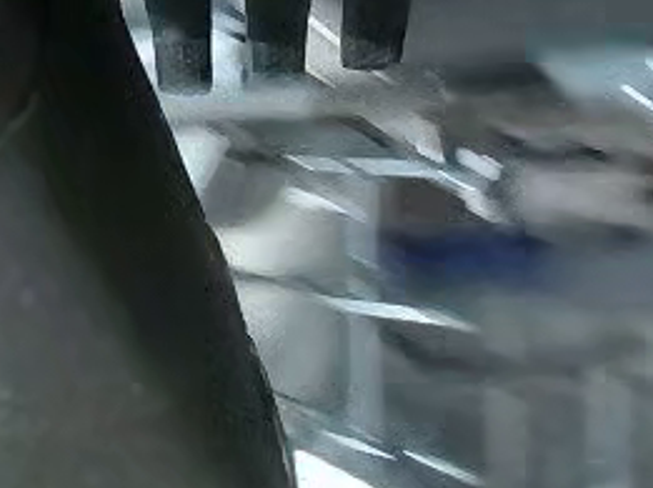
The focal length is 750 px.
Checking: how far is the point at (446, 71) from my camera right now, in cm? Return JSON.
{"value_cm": 19.6}

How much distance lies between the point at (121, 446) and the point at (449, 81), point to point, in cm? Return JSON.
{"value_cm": 14.5}

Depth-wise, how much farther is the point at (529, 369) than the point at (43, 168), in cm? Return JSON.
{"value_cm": 15.8}

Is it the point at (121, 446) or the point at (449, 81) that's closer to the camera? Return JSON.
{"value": "point at (121, 446)"}

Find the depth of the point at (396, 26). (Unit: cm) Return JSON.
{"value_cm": 13.7}

